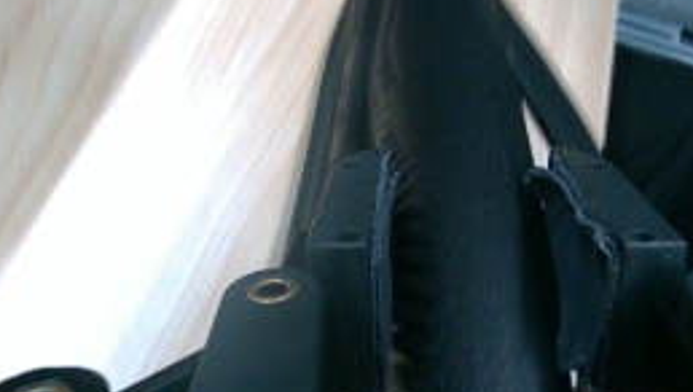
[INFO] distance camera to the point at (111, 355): 8 inches
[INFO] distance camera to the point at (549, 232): 4 inches
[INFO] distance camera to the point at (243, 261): 9 inches
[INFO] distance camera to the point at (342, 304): 3 inches
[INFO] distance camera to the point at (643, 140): 13 inches
